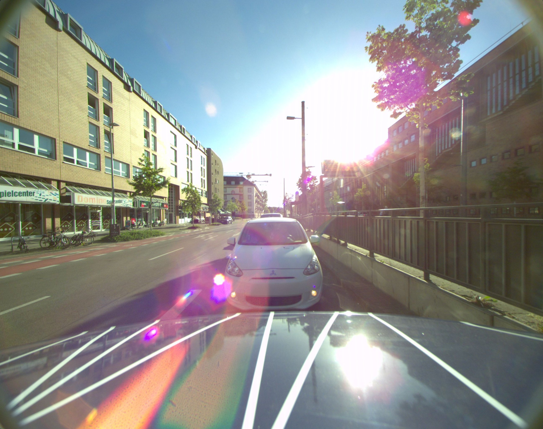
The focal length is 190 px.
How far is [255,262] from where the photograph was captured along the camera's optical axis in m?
3.17

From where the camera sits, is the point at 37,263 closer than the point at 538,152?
Yes

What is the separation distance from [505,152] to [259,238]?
1308 inches

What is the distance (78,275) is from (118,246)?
7.71 m

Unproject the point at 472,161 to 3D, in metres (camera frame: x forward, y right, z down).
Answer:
(25.92, 27.14, -7.43)

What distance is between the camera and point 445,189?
2986 cm

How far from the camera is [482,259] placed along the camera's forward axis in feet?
5.93

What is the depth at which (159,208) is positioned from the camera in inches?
1115

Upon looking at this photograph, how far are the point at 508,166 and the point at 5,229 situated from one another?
46632mm

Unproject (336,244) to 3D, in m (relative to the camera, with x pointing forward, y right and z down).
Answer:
(5.79, 1.96, 0.86)

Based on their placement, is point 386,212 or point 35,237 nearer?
point 35,237

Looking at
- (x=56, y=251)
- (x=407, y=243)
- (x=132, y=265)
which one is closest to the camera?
(x=407, y=243)

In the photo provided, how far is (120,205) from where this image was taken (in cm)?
2107

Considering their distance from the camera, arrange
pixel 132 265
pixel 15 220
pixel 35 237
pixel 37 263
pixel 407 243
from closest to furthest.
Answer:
pixel 407 243 < pixel 132 265 < pixel 37 263 < pixel 15 220 < pixel 35 237

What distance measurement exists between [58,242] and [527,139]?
41373 mm

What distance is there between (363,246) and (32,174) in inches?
863

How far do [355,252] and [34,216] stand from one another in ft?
74.1

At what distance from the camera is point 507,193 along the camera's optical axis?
1880 centimetres

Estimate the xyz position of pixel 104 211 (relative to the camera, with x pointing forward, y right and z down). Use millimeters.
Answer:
(20743, -18258, -618)

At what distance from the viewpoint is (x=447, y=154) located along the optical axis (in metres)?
31.9

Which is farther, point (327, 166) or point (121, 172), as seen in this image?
point (121, 172)

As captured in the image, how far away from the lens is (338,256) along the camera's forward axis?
544 cm

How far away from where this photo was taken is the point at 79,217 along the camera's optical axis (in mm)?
18072
